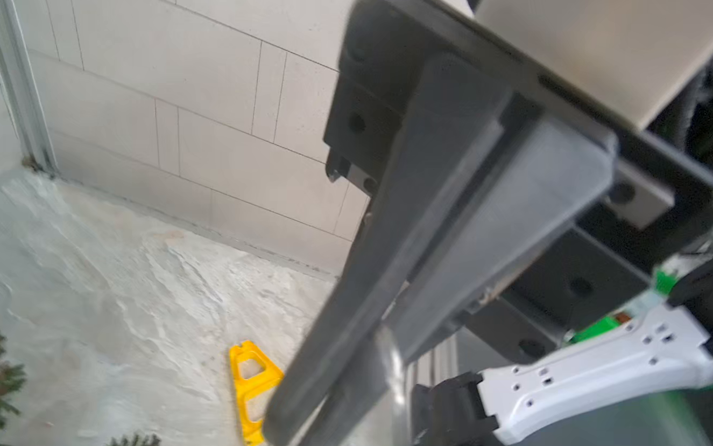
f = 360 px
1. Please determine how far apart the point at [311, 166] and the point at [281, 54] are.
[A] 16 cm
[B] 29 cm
[A] 16 cm
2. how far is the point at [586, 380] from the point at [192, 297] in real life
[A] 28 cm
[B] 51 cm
[B] 51 cm
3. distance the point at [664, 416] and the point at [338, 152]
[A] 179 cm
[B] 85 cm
[B] 85 cm
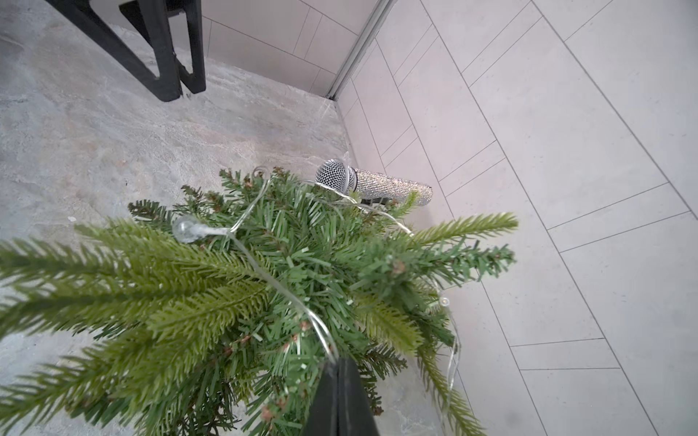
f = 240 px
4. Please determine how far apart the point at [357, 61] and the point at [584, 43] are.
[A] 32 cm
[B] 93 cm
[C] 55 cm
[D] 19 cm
[C] 55 cm
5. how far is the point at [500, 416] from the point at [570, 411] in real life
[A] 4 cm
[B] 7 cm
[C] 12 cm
[C] 12 cm
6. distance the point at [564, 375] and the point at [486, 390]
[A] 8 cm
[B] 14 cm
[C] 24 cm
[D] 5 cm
[B] 14 cm
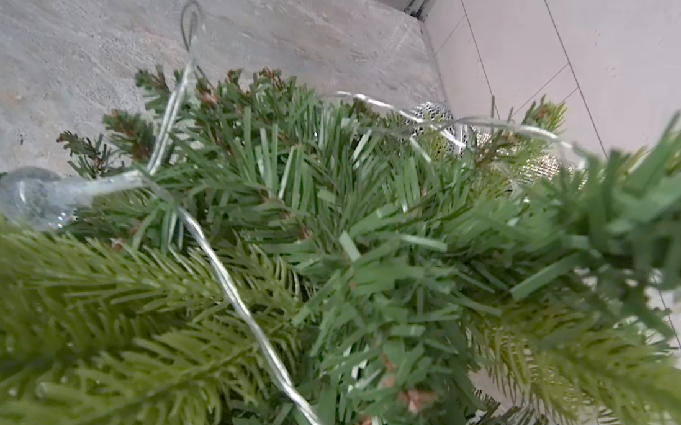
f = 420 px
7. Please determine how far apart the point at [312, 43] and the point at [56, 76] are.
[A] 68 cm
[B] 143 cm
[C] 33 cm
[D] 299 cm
[C] 33 cm
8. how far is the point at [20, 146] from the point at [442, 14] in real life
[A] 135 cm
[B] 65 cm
[B] 65 cm
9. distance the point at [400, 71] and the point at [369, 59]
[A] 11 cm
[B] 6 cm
[B] 6 cm
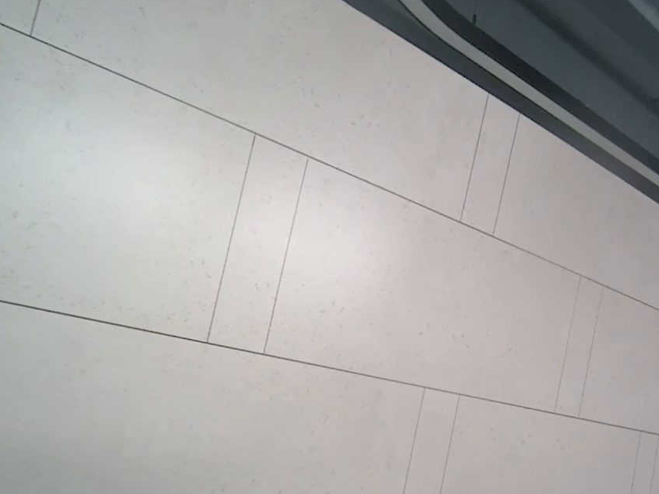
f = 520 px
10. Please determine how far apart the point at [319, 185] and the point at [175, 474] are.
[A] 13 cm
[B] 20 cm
[B] 20 cm
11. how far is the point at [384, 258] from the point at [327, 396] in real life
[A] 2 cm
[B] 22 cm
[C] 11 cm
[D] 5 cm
[C] 11 cm
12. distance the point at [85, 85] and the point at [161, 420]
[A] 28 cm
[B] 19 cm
[B] 19 cm
